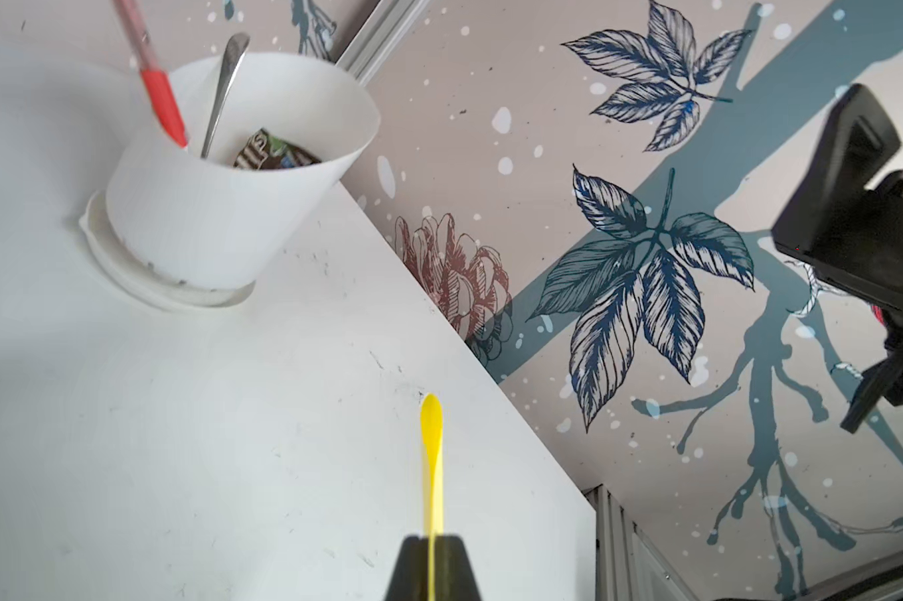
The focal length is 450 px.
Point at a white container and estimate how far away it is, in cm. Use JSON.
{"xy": [206, 218], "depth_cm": 26.7}
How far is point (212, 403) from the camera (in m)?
0.291
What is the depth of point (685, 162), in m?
0.603
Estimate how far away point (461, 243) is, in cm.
72.5
